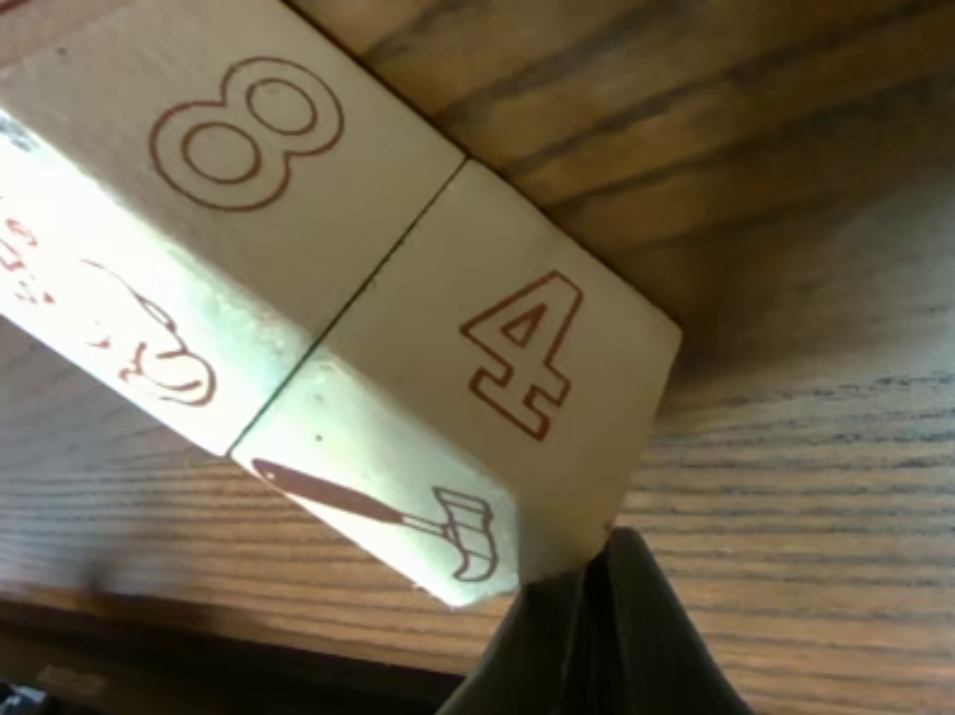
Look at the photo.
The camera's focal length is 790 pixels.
The pale yellow block at pixel (197, 175) lies at roughly 3 inches from the camera.
